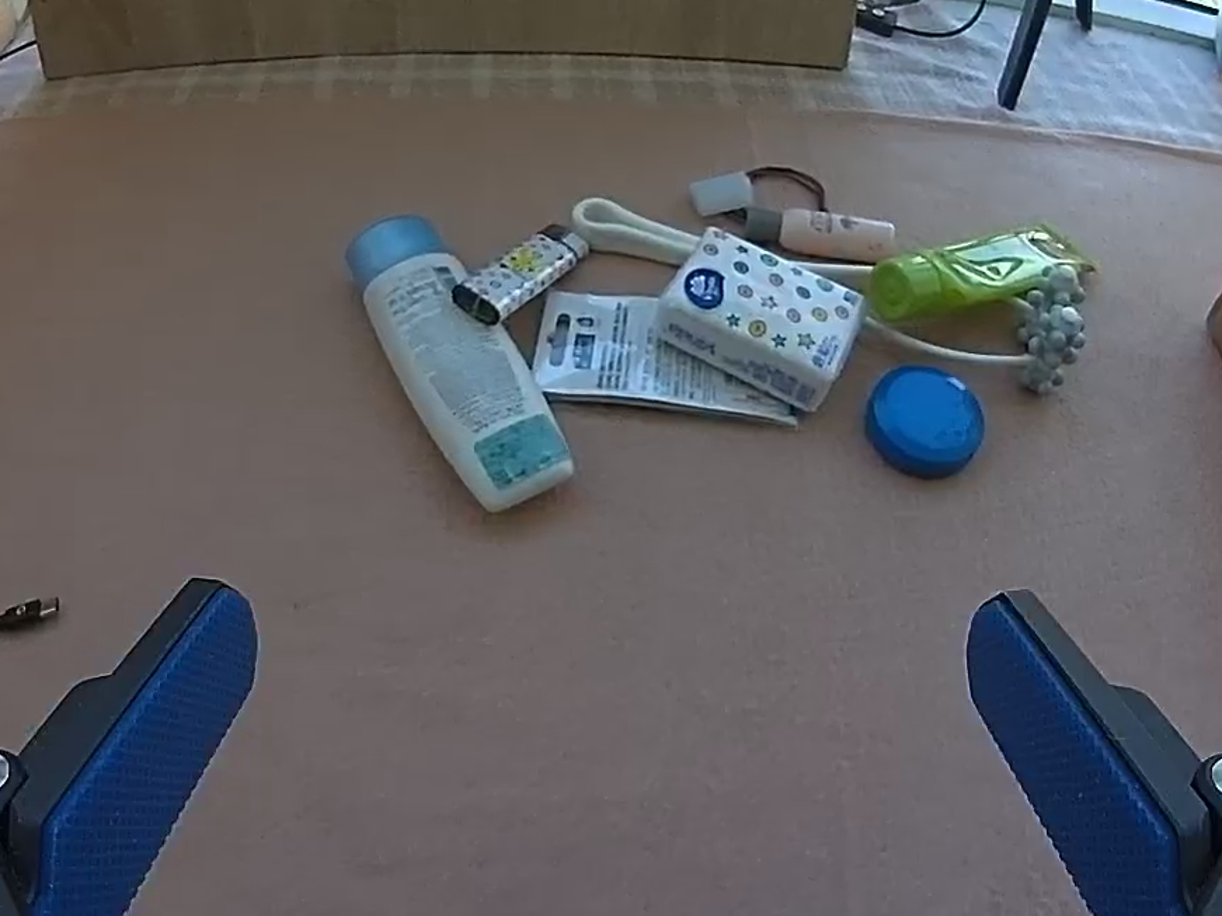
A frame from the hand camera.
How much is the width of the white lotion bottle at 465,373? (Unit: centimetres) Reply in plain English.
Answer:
Edge to edge, the white lotion bottle at 465,373 spans 4.5 centimetres.
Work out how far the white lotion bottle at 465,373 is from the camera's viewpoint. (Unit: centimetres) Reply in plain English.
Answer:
The white lotion bottle at 465,373 lies at roughly 32.1 centimetres from the camera.
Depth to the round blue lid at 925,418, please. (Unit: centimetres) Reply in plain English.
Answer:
Looking through the camera, the round blue lid at 925,418 is about 33.1 centimetres away.
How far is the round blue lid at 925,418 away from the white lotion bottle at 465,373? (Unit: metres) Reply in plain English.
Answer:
The actual distance between the round blue lid at 925,418 and the white lotion bottle at 465,373 is close to 0.182 metres.
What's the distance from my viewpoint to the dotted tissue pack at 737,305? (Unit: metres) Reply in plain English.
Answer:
The camera sees the dotted tissue pack at 737,305 at a depth of 0.337 metres.
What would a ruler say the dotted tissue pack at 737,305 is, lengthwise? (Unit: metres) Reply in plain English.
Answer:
A ruler laid along the dotted tissue pack at 737,305 would read about 0.076 metres.
